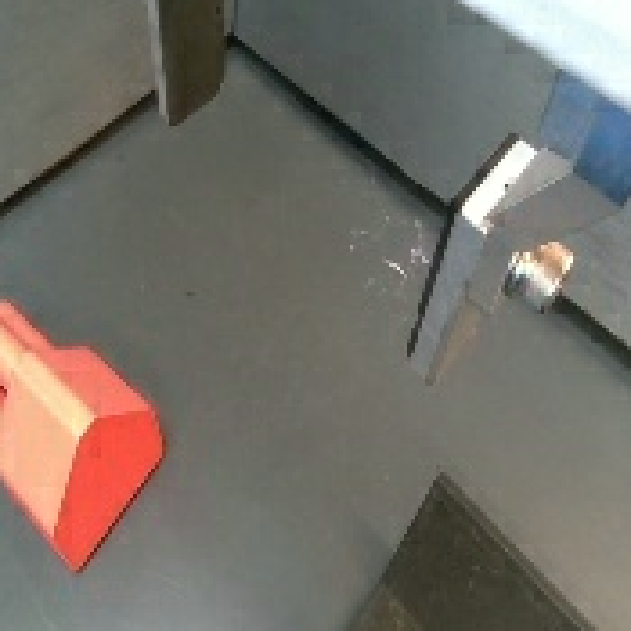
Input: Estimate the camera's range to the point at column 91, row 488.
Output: Approximately 207 millimeters
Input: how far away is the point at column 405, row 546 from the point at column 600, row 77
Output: Approximately 177 millimeters
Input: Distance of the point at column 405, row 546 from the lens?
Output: Approximately 220 millimeters
